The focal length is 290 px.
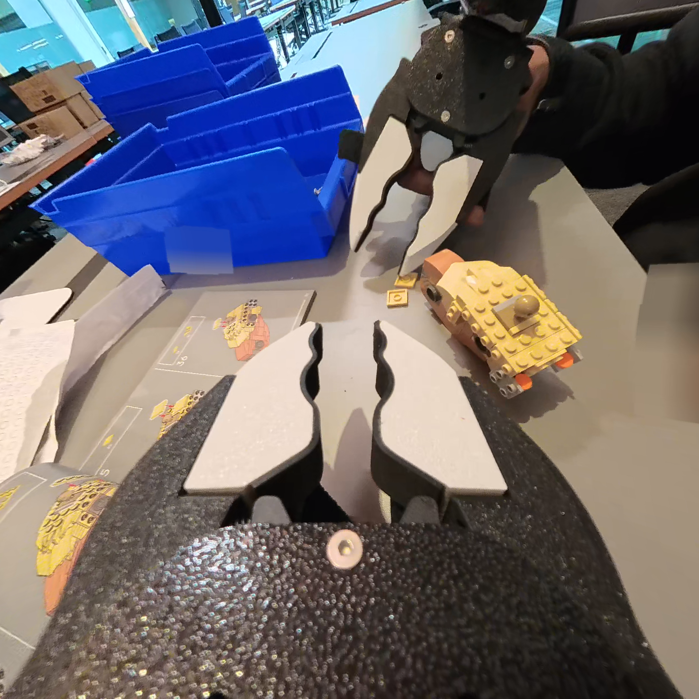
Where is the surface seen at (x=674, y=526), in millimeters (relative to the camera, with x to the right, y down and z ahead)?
(134, 73, 121)

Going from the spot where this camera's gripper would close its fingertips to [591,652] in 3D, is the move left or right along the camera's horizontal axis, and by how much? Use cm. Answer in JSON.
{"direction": "right", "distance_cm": 3.3}

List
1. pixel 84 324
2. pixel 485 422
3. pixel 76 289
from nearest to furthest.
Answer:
pixel 485 422 < pixel 84 324 < pixel 76 289

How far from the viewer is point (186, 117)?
1.264 feet

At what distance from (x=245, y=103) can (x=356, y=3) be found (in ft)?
14.47

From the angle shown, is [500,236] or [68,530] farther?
[500,236]

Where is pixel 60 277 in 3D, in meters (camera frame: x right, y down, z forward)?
(-0.417, -0.104, 0.423)

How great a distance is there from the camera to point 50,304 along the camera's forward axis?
37.4 cm

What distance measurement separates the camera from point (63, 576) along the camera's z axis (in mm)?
134

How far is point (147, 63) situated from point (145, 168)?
24.0cm

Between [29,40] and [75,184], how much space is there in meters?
7.43

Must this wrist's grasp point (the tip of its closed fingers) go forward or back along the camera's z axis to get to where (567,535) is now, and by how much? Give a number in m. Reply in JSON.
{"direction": "back", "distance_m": 0.088}

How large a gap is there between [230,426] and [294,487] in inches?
0.89

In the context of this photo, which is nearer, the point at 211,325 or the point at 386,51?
the point at 211,325

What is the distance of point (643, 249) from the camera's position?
0.23m

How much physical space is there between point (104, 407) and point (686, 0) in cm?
98.0

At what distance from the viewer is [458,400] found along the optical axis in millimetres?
85

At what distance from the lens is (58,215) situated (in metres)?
0.29

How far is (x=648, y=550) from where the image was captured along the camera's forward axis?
119mm

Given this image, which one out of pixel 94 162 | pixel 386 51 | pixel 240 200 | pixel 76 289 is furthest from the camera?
pixel 386 51

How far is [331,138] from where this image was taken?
369mm

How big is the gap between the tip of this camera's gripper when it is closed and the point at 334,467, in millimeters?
83

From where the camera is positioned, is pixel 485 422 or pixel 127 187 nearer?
pixel 485 422

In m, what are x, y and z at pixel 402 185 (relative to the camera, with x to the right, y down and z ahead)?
(0.046, -0.144, 0.256)

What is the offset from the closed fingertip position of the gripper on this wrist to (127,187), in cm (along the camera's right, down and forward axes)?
(-18.9, -12.7, 10.7)

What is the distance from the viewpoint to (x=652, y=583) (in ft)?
0.37

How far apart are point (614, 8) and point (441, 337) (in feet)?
2.63
